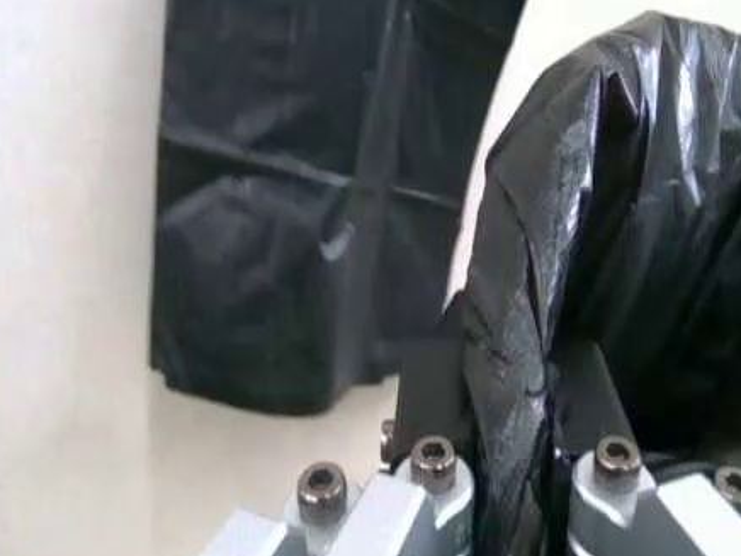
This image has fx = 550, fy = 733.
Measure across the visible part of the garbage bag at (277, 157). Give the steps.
True span ≈ 26.0 cm
Edges: (160, 151), (469, 168)
Span in the image = √((469 − 160)² + (168 − 151)²) = 309 px
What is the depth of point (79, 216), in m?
0.397
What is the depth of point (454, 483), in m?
0.091
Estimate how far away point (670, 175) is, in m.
0.139
